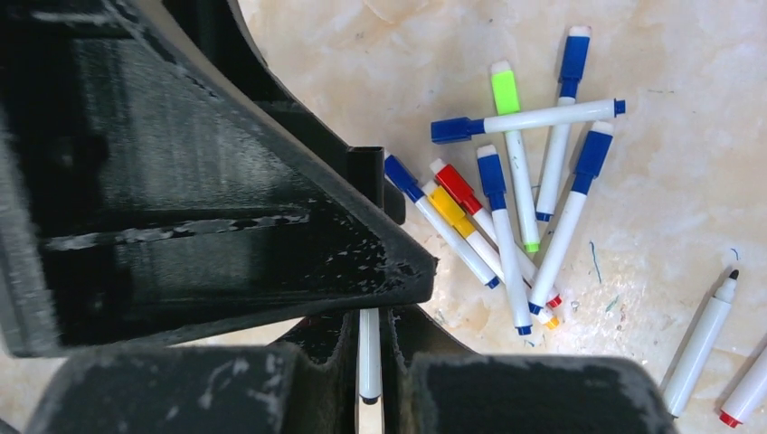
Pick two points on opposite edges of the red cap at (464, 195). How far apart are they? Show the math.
Actual span ≈ 3.4 cm
Edge pixels: (441, 169), (478, 211)
Span in the image = √((478 − 441)² + (211 − 169)²) = 56 px
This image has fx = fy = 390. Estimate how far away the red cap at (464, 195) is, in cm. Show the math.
Distance = focal length × actual span / span in the image = 390 × 3.4 / 56 = 23.7 cm
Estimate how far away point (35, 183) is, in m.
0.068
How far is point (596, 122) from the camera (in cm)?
21.5
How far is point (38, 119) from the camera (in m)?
0.068
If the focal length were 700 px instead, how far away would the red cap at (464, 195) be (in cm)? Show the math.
Distance = focal length × actual span / span in the image = 700 × 3.4 / 56 = 42.5 cm
